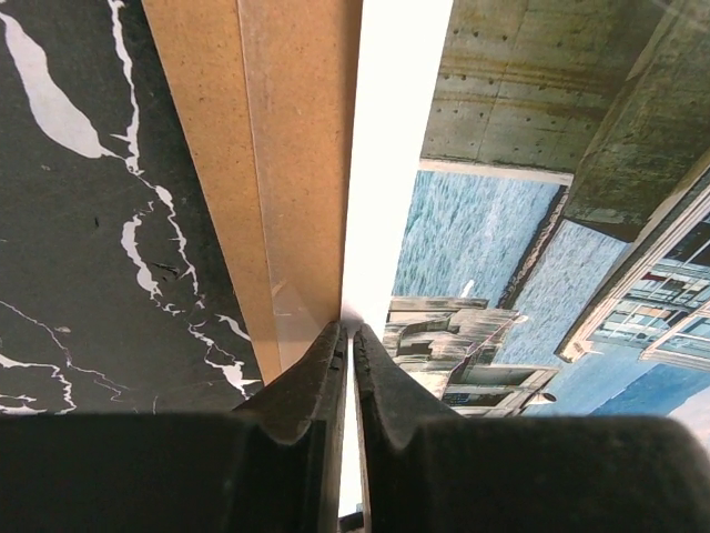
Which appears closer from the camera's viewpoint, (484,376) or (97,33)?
(97,33)

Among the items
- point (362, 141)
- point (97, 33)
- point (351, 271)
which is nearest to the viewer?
point (97, 33)

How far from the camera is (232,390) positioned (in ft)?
0.54

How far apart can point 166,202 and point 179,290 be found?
0.095 ft

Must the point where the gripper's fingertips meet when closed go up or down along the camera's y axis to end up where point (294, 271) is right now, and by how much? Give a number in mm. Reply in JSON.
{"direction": "up", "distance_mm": 18}

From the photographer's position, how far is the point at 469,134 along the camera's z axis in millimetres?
101

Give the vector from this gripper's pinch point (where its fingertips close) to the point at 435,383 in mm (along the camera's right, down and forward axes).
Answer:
(30, 22, 20)

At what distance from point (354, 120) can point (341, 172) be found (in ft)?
0.04

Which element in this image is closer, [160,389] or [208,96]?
[208,96]

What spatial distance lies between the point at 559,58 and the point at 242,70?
2.33 inches

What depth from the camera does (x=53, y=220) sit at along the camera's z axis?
10.2cm

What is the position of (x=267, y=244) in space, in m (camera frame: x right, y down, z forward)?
(-0.021, -0.005, 0.117)

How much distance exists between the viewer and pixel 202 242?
0.12m

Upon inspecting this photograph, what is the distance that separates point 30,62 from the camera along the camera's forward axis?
0.08 metres

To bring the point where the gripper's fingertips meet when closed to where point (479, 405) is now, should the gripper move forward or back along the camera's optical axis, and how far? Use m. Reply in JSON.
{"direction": "forward", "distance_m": 0.031}

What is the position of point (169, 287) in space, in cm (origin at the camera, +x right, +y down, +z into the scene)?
(-4.8, 0.5, 12.4)

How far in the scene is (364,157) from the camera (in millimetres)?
102

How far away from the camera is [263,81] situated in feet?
0.29

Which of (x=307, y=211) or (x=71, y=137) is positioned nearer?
(x=71, y=137)

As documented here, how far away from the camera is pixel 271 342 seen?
0.14m

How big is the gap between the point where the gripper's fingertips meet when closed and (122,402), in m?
0.08

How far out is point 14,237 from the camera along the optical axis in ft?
0.34

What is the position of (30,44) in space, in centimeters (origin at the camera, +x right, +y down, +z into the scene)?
(-5.3, -3.6, 7.8)

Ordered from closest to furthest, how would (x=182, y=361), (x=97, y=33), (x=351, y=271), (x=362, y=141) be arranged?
(x=97, y=33)
(x=362, y=141)
(x=351, y=271)
(x=182, y=361)
